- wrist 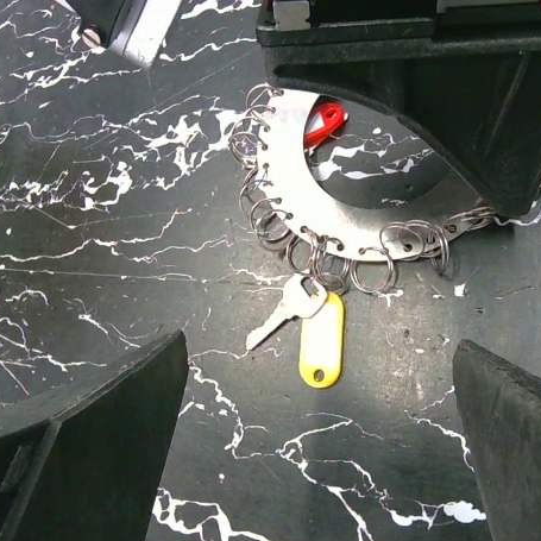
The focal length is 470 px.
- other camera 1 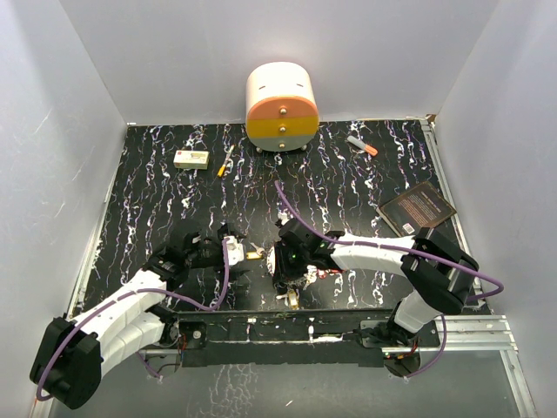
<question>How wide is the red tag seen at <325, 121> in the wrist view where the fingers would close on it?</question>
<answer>28 mm</answer>
